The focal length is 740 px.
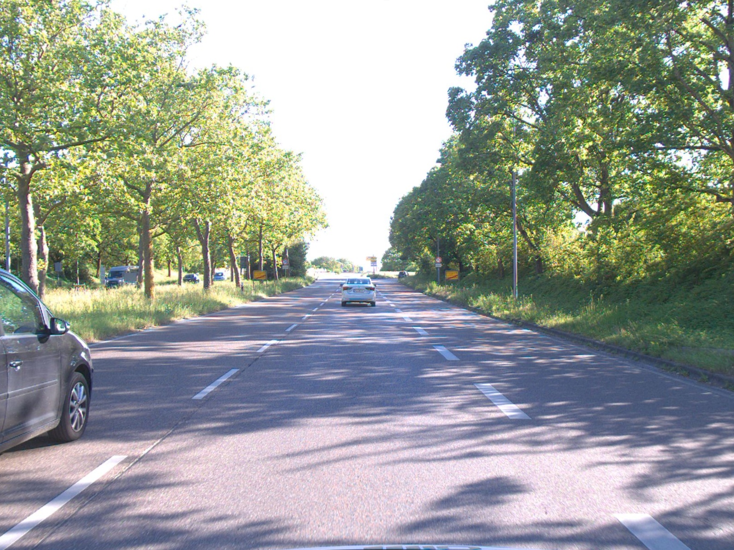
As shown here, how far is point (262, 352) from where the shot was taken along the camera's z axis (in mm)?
15843

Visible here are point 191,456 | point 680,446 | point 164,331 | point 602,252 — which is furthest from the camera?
point 602,252

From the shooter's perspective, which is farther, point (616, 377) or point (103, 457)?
point (616, 377)

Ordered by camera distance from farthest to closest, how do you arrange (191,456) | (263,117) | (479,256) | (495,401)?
(479,256)
(263,117)
(495,401)
(191,456)

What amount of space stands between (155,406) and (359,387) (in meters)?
3.00

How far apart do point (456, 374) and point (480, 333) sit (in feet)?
32.3

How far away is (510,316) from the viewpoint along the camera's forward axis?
28.5 m

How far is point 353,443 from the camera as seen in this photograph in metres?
7.14

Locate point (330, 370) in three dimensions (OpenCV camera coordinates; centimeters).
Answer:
(-62, 158, 1284)

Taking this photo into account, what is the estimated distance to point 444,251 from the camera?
71.9m

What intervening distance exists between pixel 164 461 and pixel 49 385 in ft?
3.83

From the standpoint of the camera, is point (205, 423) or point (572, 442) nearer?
point (572, 442)

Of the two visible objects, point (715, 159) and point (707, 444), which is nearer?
point (707, 444)

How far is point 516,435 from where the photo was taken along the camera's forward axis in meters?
7.67

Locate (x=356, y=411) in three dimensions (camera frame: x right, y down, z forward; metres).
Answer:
(-0.12, 1.59, 9.04)

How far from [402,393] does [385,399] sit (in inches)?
26.2

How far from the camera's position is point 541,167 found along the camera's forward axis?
25625 millimetres

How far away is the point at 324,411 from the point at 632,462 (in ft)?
12.4

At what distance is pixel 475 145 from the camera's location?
3102cm

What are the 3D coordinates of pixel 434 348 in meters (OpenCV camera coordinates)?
(1.57, 1.62, 17.11)

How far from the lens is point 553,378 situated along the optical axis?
11953 mm

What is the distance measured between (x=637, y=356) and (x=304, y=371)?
22.5 ft

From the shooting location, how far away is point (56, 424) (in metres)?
6.47
